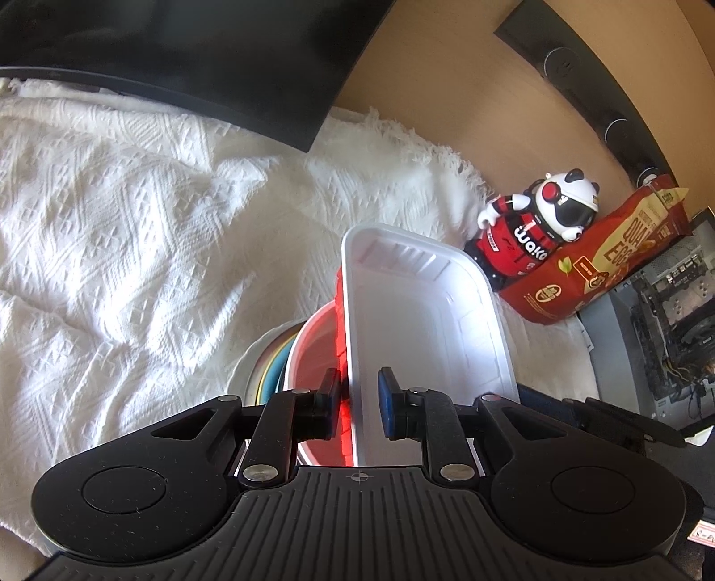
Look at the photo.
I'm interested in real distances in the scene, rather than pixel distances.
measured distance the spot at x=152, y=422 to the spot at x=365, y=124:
16.0 inches
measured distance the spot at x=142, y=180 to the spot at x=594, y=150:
24.5 inches
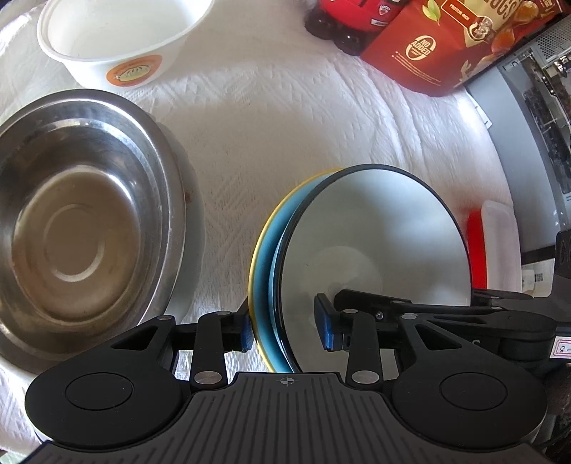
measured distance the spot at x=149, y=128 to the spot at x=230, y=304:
5.0 inches
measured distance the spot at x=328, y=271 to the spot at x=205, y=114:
6.3 inches
